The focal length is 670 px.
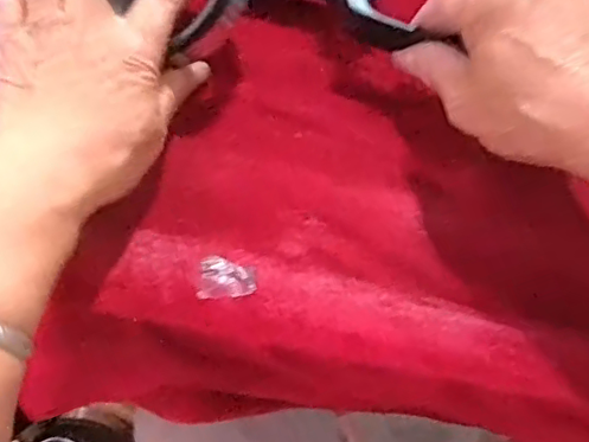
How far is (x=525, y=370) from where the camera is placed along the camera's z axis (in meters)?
0.297

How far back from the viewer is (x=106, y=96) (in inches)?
11.17

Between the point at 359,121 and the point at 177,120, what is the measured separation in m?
0.091

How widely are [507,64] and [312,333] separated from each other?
13.5cm

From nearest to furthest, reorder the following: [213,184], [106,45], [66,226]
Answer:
[66,226] < [106,45] < [213,184]

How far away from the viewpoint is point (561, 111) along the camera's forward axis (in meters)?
0.257

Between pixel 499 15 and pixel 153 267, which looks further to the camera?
pixel 153 267

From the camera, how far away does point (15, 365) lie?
22.7 centimetres

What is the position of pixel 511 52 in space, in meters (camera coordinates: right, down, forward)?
(0.080, -0.062, 0.264)

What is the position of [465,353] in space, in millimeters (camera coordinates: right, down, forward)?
(75, 59, 299)

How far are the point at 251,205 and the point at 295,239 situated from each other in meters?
0.028

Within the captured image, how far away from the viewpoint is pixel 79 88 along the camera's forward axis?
279mm

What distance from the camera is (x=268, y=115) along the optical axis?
34.5 cm

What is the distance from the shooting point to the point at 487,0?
26.9 centimetres

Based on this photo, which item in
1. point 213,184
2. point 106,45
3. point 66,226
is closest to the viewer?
point 66,226

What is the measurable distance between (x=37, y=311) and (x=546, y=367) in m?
0.214

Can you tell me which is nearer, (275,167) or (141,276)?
(141,276)

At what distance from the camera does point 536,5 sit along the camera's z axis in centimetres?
26.1

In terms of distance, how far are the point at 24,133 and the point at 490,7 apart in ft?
0.608

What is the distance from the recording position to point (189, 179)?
32.8 cm

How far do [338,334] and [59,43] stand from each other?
6.99 inches

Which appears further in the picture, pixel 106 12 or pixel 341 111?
pixel 341 111

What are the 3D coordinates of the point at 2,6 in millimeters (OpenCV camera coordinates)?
(-134, -98, 306)
